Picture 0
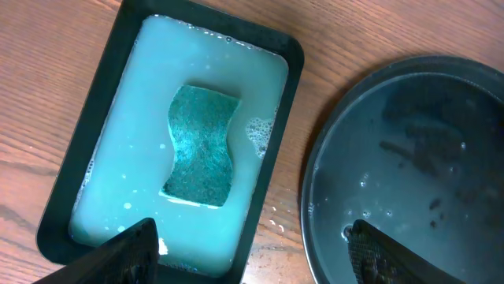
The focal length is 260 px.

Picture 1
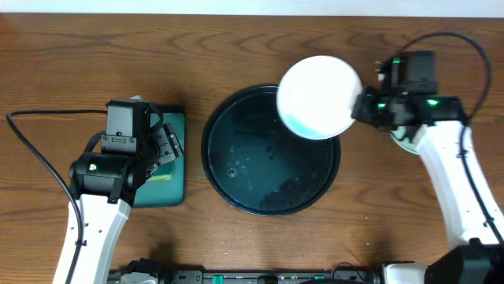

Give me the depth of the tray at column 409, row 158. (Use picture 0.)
I'd say 0.312 m.
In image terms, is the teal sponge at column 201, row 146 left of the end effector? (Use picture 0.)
yes
